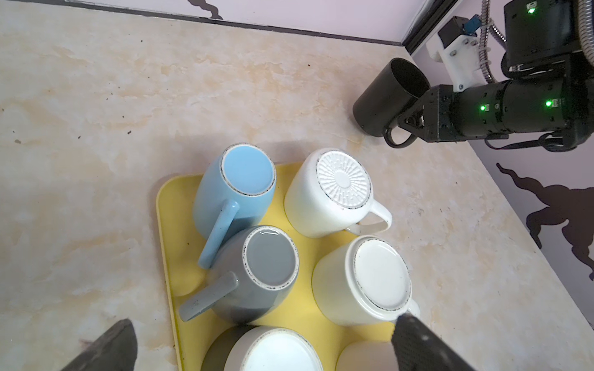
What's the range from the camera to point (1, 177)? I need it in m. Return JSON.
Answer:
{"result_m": 0.259}
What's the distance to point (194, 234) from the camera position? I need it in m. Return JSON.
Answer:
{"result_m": 0.320}
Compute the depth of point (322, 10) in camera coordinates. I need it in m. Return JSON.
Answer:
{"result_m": 0.637}
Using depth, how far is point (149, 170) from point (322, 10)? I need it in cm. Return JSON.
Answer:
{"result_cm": 52.6}
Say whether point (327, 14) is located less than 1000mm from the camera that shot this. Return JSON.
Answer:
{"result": true}
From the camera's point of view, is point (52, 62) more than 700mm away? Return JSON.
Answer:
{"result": false}
